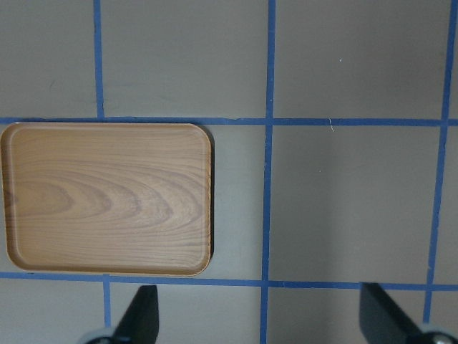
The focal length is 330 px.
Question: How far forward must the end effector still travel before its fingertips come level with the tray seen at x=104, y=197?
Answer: 33.2 centimeters

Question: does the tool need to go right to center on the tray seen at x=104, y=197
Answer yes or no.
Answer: no

